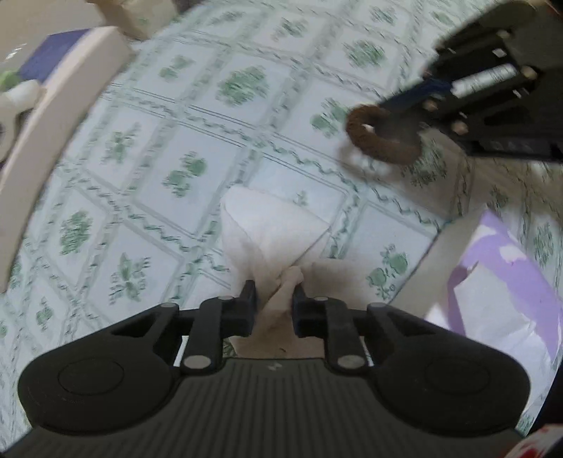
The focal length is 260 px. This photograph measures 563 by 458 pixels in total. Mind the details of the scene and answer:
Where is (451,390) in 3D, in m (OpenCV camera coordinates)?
(0.042, 0.039, 0.041)

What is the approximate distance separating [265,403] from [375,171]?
0.602ft

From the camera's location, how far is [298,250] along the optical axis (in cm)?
15.6

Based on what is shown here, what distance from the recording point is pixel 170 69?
233 mm

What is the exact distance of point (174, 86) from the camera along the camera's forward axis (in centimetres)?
22.6

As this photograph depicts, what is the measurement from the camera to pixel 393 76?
213 mm

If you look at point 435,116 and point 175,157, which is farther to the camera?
point 175,157

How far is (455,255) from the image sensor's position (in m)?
0.123

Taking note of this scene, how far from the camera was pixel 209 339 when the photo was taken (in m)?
0.070

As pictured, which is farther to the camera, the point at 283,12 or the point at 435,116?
the point at 283,12

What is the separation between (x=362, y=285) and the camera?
17.2cm

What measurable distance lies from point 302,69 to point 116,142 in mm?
194

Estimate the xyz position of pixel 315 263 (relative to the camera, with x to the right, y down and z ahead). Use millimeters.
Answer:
(26, 26, 164)

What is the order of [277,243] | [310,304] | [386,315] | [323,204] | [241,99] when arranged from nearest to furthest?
[386,315] < [310,304] < [277,243] < [323,204] < [241,99]

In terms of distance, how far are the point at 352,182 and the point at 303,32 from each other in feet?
0.609

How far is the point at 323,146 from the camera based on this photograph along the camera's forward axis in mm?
199

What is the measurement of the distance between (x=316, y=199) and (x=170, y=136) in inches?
5.48

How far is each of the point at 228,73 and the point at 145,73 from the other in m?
0.104

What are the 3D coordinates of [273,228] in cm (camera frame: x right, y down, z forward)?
(-0.1, 0.3, 16.3)

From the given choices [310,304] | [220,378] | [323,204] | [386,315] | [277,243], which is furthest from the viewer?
[323,204]

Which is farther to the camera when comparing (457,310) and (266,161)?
(266,161)

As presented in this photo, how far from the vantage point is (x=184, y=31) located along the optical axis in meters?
0.250

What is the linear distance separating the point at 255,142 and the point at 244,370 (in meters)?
0.177
